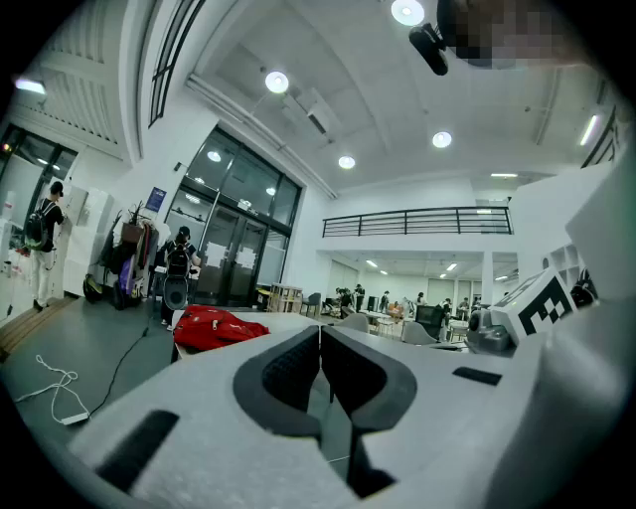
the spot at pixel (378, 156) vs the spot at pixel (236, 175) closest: the spot at pixel (236, 175)
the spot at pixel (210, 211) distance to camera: 3.06 metres
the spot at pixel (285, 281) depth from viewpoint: 4.63 metres
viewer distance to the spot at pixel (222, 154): 3.13 metres
